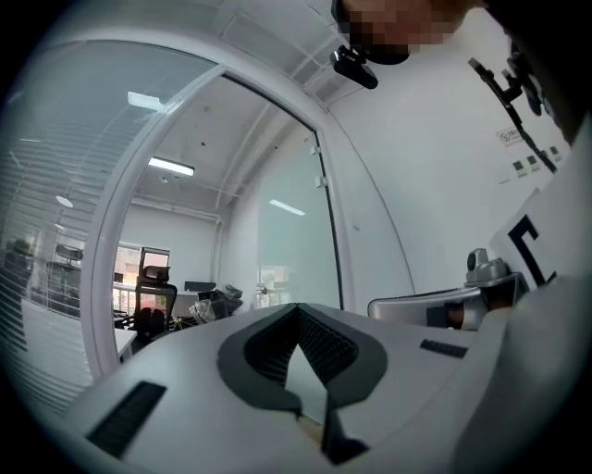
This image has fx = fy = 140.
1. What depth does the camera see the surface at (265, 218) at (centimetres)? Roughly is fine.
147 centimetres.
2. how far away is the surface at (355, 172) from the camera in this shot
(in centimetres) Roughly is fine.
105 centimetres.
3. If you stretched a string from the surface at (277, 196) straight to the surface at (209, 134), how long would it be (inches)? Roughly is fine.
92 inches.
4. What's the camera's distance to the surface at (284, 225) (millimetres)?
1183 millimetres.
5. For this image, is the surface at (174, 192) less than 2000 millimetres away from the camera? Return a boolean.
False
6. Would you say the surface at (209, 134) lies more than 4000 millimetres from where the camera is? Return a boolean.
False
